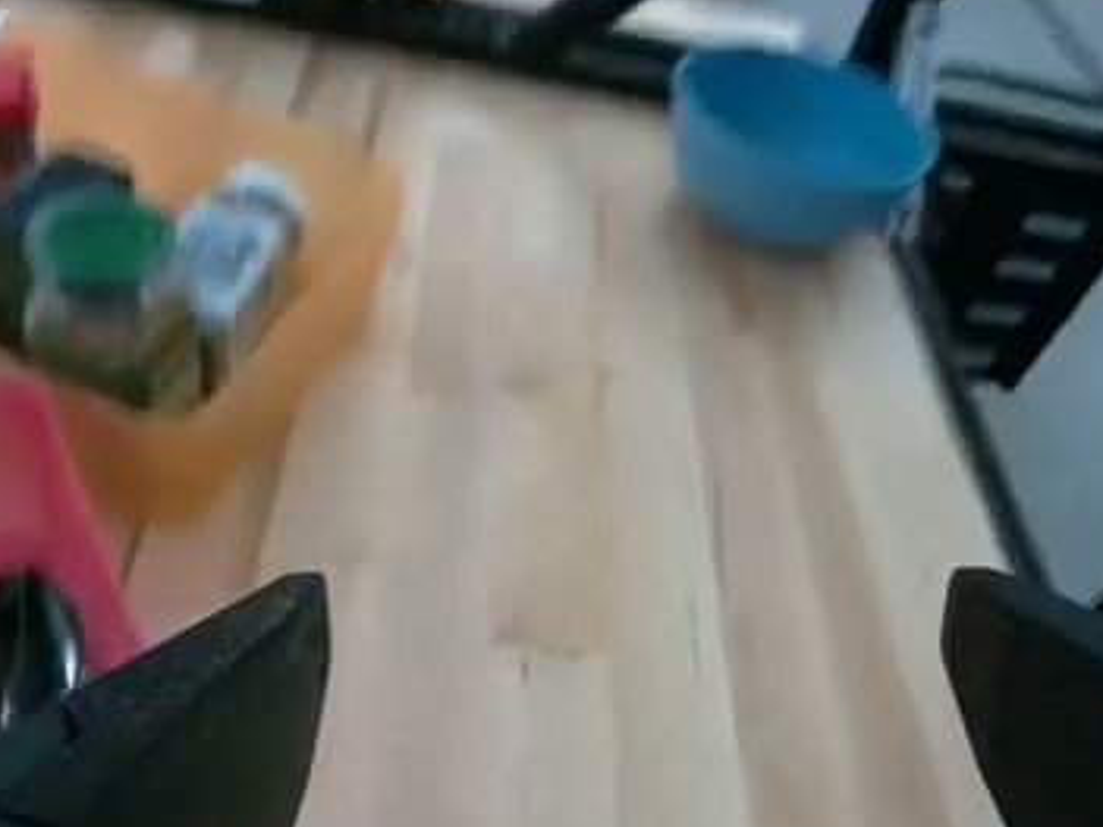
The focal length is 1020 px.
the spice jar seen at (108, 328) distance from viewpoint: 33 cm
